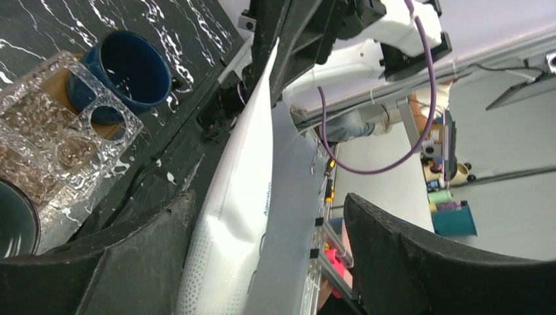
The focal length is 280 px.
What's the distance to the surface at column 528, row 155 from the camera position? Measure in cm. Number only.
248.3
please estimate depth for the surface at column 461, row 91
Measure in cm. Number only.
318.7
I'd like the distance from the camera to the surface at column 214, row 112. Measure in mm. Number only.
576
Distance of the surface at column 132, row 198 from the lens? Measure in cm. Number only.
39.9
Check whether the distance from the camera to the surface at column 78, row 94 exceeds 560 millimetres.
No.
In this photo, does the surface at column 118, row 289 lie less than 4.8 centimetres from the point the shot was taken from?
No.
